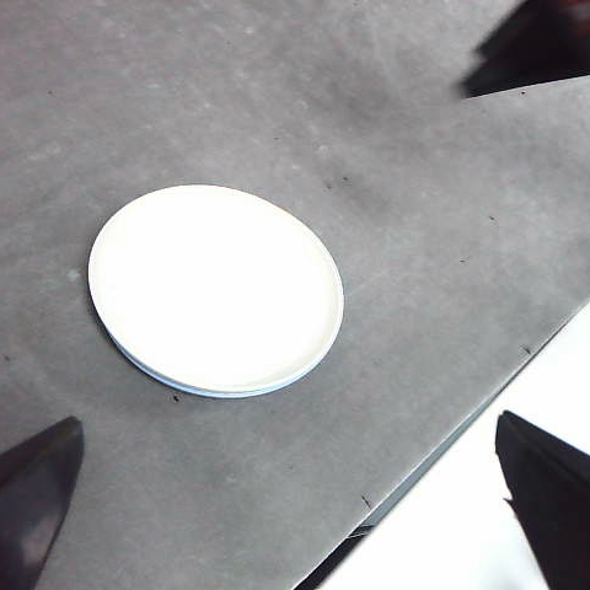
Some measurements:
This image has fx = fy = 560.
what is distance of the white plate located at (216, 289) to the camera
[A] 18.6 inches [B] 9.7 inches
A
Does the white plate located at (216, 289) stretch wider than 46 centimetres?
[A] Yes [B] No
B
